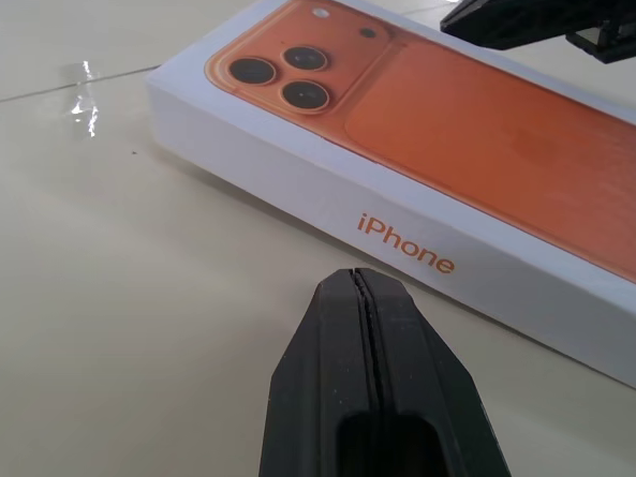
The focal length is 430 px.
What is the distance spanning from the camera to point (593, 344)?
4.21 inches

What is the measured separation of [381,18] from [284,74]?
6.0 cm

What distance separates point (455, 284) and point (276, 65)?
0.285ft

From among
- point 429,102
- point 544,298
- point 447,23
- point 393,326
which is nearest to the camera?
point 393,326

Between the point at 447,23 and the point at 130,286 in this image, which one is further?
the point at 447,23

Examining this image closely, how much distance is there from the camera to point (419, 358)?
64 mm

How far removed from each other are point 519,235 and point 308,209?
0.056 m

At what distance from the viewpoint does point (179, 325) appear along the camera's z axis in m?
0.106

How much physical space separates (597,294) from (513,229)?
0.024 m

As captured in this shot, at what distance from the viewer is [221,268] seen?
0.402 ft

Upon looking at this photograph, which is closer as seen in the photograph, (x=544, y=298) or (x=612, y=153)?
(x=544, y=298)

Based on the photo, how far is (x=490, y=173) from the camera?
11.8cm

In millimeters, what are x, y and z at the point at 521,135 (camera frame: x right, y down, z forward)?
(64, -32, 133)

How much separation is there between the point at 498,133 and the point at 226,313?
97 mm

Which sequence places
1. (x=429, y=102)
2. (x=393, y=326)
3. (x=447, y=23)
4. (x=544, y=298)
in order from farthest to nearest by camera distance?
(x=447, y=23) → (x=429, y=102) → (x=544, y=298) → (x=393, y=326)

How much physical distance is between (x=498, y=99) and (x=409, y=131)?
0.044 m

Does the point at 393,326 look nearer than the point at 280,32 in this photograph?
Yes

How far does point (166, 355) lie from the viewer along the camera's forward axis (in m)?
0.099

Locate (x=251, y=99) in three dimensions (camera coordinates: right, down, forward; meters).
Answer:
(-0.019, -0.040, 0.123)

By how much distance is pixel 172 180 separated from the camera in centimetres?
14.8

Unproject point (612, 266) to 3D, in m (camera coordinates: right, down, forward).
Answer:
(0.073, 0.007, 0.105)

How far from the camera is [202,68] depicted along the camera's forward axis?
0.424 feet

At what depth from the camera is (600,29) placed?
7.01 inches
